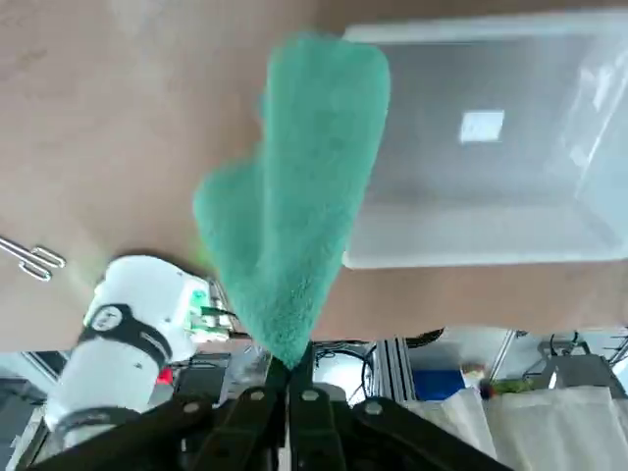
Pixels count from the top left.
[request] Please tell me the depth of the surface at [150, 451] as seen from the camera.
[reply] 9 centimeters
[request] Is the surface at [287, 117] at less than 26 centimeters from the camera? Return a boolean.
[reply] true
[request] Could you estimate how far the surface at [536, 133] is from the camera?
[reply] 43 centimeters
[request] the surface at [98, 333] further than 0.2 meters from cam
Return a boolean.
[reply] true
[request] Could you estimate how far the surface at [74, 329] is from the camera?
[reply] 72 centimeters
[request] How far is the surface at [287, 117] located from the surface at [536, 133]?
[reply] 36 centimeters
